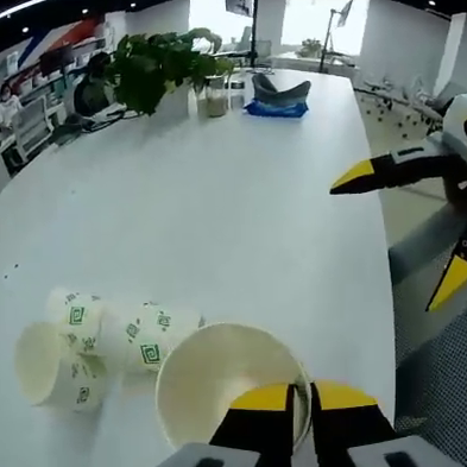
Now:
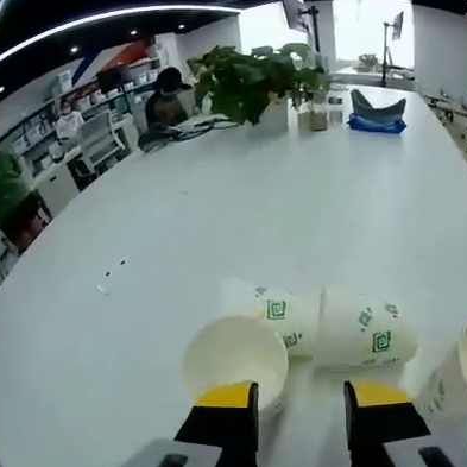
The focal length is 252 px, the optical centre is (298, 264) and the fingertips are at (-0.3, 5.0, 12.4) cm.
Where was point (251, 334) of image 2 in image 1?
[53, 339]
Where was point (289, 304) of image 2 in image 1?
[87, 310]
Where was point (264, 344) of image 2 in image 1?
[63, 348]
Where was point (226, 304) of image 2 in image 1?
[45, 310]
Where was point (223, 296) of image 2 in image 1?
[47, 302]
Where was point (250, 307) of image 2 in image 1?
[59, 313]
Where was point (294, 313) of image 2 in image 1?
[88, 319]
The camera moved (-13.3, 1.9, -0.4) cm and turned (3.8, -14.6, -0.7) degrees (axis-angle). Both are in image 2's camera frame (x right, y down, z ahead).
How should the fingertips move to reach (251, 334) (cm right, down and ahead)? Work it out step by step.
Match in image 1: (53, 339)
Lens distortion: too large to triangulate
Depth by eye ≈ 16.5 cm
Right of the camera ≈ -3.2 cm
Down from the camera ≈ 4.8 cm
From the fingertips = (right, down, depth) − fingertips = (-3.2, 4.8, 16.5) − (-0.3, 5.0, 12.4) = (-2.9, -0.2, 4.1) cm
Would the fingertips close on that exact spot? no
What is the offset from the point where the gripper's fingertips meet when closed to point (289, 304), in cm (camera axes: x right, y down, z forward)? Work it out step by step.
Match in image 1: (87, 310)
Lens distortion: too large to triangulate
Depth by eye ≈ 20.3 cm
Right of the camera = (x − centre x) × depth ÷ focal length = (289 − 298) × 20.3 ÷ 252 = -0.7 cm
Down from the camera = (y − centre y) × depth ÷ focal length = (304 − 264) × 20.3 ÷ 252 = 3.2 cm
From the fingertips = (right, down, depth) − fingertips = (-0.7, 3.2, 20.3) − (-0.3, 5.0, 12.4) = (-0.4, -1.8, 7.9) cm
Would the fingertips close on that exact spot? no
